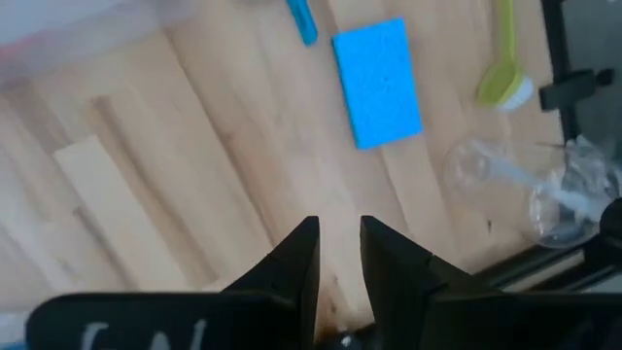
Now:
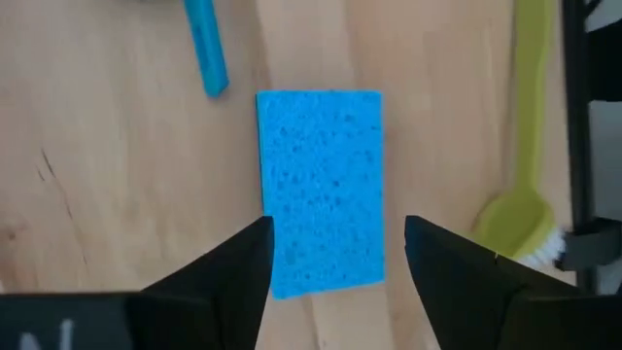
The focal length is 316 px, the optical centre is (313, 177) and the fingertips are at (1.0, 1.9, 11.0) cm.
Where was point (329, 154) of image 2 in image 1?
[379, 61]
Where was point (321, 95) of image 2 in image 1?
[368, 29]
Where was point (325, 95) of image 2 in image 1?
[370, 28]
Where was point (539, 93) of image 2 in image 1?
out of view
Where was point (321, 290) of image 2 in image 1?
[386, 141]
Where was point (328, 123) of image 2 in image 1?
[375, 44]
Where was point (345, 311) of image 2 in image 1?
[401, 155]
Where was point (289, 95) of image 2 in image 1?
[351, 34]
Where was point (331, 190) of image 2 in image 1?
[383, 82]
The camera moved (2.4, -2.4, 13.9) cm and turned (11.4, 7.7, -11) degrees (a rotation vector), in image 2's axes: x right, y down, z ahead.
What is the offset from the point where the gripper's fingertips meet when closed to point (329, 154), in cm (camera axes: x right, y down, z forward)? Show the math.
Same point in image 1: (379, 61)
Lens distortion: small
Without the rotation = (379, 61) rotated by (-11.4, -7.7, 11) degrees = (347, 139)
Shift in x = 347 − 329 = 18 px
Pixels from centre = 347 − 313 = 34 px
Depth = (focal length × move right − pixels from centre × move ahead) ÷ shift = (316 × 2.4 − 34 × 13.9) ÷ 18 = (758.4 − 472.6) ÷ 18 = 285.8 ÷ 18 = 15.9 cm
Right of the camera = (x − centre x) × depth ÷ focal length = (329 − 313) × 15.9 ÷ 316 = 0.8 cm
Down from the camera = (y − centre y) × depth ÷ focal length = (154 − 177) × 15.9 ÷ 316 = -1.2 cm
Offset = (right, down, depth) − fingertips = (0.8, -1.2, 15.9) − (1.0, 1.9, 11.0) = (-0.2, -3.1, 4.9) cm
Between the fingers? no
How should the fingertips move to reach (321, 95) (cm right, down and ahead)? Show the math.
Same point in image 1: (368, 29)
Lens distortion: small, but there's too little parallax to triangulate reliably
Depth ≈ 15.4 cm
Right of the camera = (x − centre x) × depth ÷ focal length = (321 − 313) × 15.4 ÷ 316 = 0.4 cm
Down from the camera = (y − centre y) × depth ÷ focal length = (95 − 177) × 15.4 ÷ 316 = -4.0 cm
Offset = (right, down, depth) − fingertips = (0.4, -4.0, 15.4) − (1.0, 1.9, 11.0) = (-0.6, -5.9, 4.4) cm
Between the fingers? no
